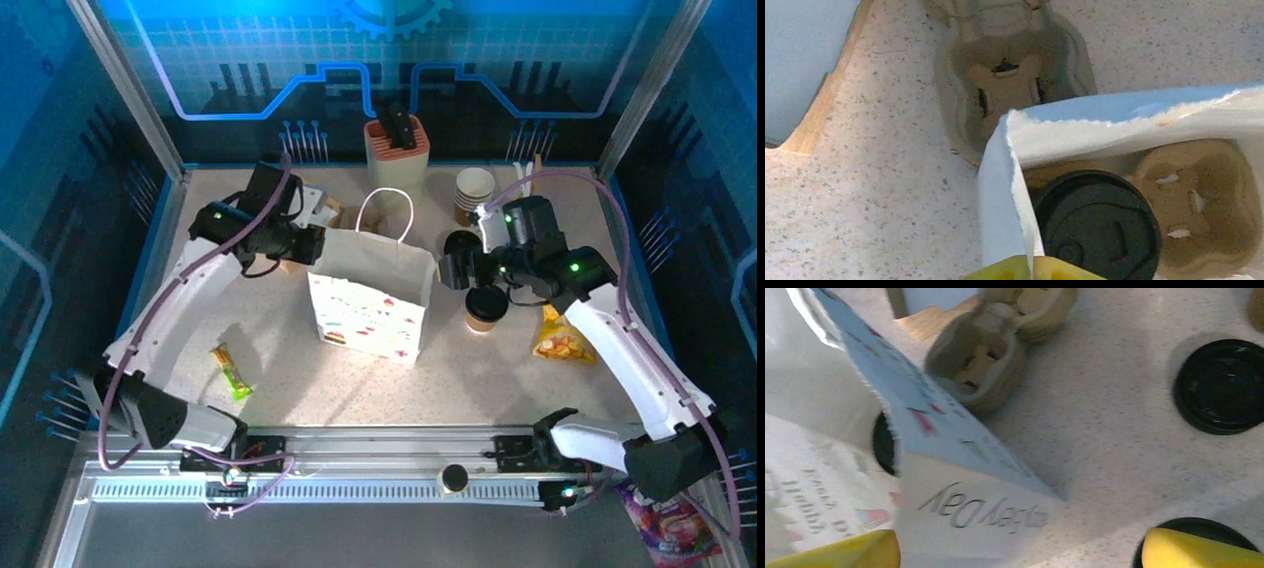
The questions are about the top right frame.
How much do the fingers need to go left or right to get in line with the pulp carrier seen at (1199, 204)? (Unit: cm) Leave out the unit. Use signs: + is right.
+13.5
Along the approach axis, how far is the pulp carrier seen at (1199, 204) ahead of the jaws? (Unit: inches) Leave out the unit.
7.8
